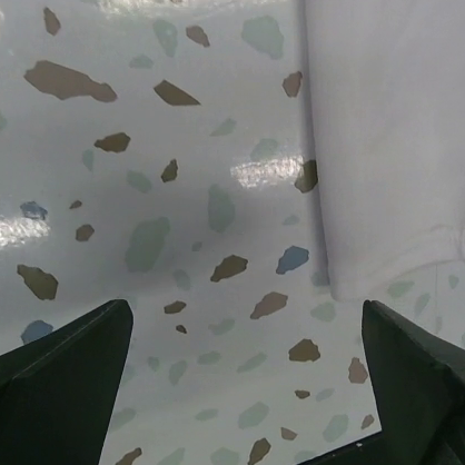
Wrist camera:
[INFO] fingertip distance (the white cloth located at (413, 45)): 14.5 cm
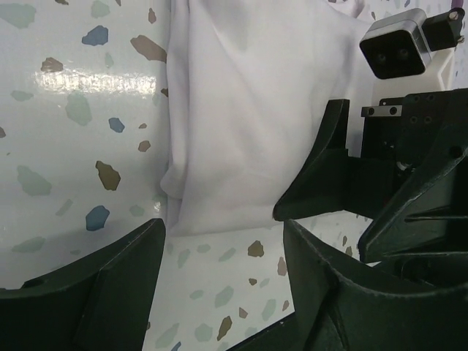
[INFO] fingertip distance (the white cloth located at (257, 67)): 11.5 cm
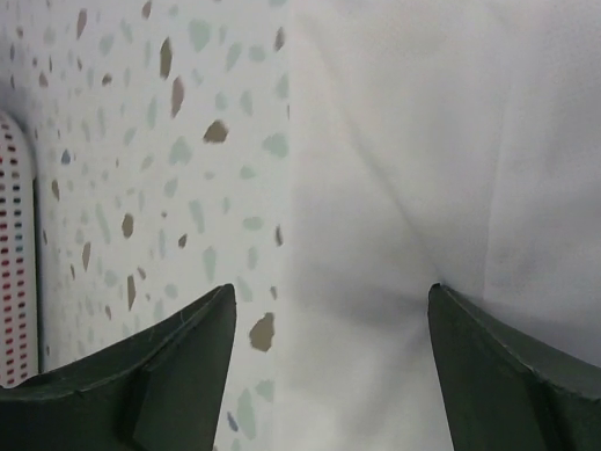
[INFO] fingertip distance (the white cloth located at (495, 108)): 7.7 cm
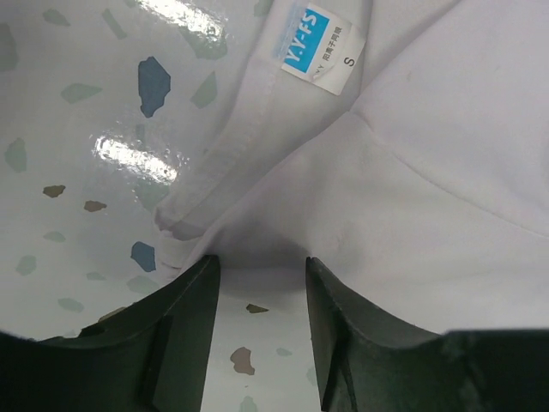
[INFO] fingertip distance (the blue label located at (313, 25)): 9.9 cm
